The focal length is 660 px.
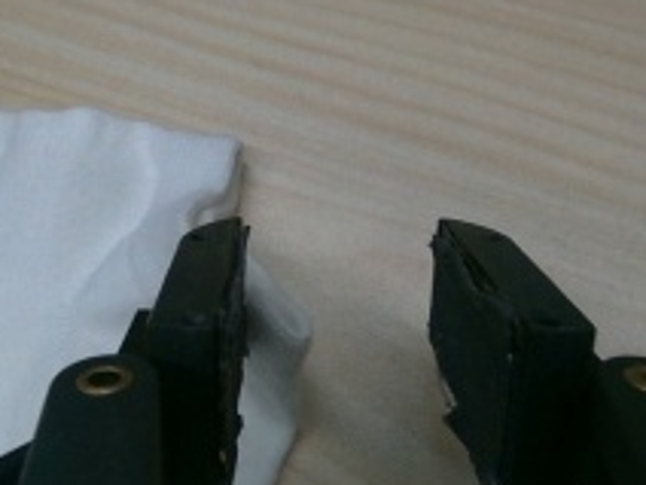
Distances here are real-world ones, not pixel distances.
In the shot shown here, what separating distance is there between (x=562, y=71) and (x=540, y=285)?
0.274 feet

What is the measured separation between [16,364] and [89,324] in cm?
1.6

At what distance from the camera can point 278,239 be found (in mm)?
134

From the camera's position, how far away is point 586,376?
7.3 cm

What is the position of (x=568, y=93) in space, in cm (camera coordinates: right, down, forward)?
(5.3, -3.2, 14.5)

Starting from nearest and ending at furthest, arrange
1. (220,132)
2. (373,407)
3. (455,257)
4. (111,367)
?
(111,367) → (455,257) → (373,407) → (220,132)

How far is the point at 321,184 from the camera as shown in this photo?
139mm

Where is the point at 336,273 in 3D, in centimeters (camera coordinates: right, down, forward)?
(0.2, 0.6, 13.0)

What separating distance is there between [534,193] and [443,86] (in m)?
0.03

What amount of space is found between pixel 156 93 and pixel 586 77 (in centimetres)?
9.7

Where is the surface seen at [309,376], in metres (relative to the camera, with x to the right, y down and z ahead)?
(-0.003, 0.024, 0.120)

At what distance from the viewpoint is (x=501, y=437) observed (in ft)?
0.25

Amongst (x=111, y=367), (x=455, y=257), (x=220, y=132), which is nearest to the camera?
(x=111, y=367)

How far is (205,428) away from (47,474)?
20 mm

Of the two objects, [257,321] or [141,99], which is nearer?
[257,321]

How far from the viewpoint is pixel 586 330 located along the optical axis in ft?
0.24

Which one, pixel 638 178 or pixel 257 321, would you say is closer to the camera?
pixel 257 321

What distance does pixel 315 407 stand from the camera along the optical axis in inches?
4.67

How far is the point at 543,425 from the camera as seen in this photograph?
7.4cm

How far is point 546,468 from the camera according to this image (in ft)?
0.25

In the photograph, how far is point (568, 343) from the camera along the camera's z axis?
2.84 inches
